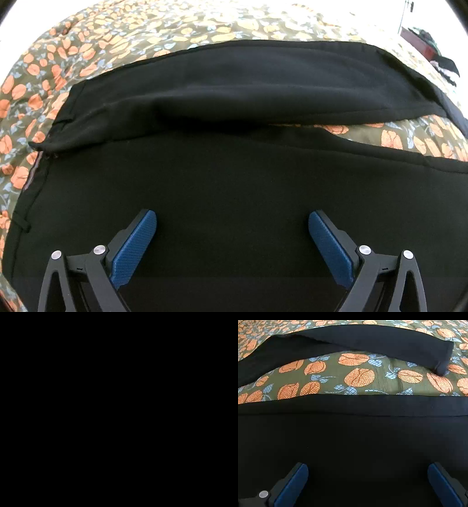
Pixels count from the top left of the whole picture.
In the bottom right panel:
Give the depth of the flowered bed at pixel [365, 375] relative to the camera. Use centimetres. Roughly 16.1 cm
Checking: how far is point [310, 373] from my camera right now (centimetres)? Roughly 18.2 cm
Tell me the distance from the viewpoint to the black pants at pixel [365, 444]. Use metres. Roughly 0.116 m
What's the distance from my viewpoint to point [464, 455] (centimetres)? Roughly 9.4 cm
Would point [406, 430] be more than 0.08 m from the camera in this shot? Yes
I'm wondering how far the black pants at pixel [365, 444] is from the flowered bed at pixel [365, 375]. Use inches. Roughly 3.3 in
